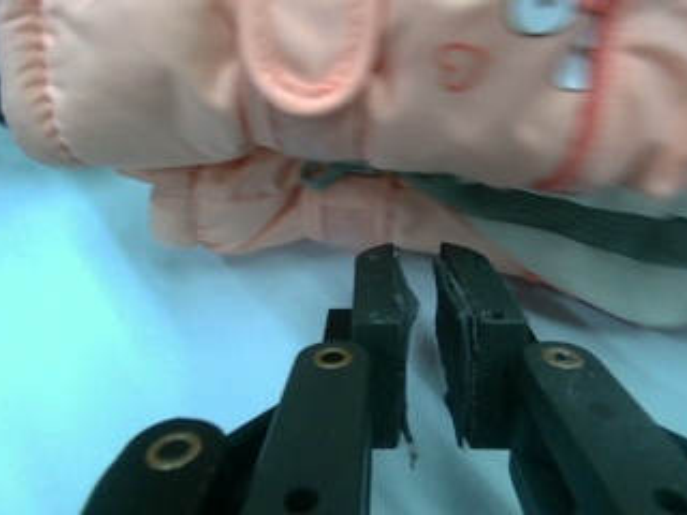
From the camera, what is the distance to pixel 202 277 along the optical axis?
0.151 metres

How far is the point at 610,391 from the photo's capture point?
0.194ft

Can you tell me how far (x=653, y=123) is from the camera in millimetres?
87

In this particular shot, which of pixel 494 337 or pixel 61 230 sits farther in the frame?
pixel 61 230

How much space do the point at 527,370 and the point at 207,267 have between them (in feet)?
0.369

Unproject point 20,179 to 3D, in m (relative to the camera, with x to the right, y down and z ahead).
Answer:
(-0.123, -0.030, 0.187)

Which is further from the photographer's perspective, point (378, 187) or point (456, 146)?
point (378, 187)

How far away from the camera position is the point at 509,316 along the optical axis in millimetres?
73

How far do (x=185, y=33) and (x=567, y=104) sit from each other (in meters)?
0.080

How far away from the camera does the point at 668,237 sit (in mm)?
97

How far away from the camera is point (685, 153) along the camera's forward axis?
8.8 cm

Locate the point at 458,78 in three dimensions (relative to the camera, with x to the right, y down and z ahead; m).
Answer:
(0.023, -0.036, 0.091)

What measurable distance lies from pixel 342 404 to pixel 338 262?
8.4 centimetres

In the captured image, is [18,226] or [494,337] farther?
[18,226]

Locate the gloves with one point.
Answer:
(353, 119)

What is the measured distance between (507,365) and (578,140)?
0.161 ft

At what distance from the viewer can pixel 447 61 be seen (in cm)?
9.0

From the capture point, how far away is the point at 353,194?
0.134m
